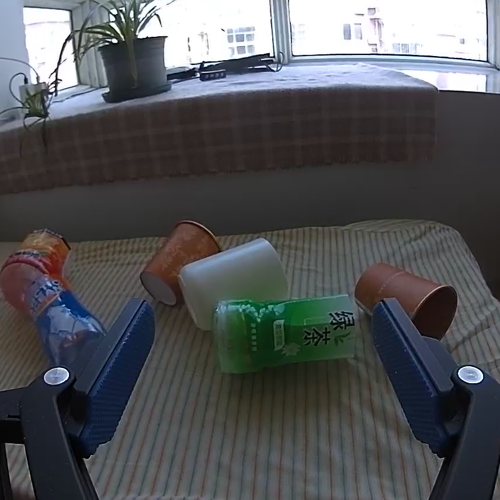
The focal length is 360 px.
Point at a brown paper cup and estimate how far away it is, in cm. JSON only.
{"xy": [440, 308], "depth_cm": 30.2}
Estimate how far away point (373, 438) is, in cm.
22.3
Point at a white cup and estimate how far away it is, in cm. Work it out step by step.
Pixel: (249, 271)
Endpoints: (185, 302), (281, 263)
Size in pixels = √((281 − 185)² + (302 − 263)²) = 104 px
Real size ≈ 10.1 cm
Distance = focal length × real size ÷ size in pixels = 360 × 10.1 ÷ 104 = 35.0 cm
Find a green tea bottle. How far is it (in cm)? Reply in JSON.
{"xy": [256, 334], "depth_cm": 27.1}
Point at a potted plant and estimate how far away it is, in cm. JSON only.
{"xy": [132, 61], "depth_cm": 61.0}
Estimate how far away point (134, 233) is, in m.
0.641
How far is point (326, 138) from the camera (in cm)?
57.2
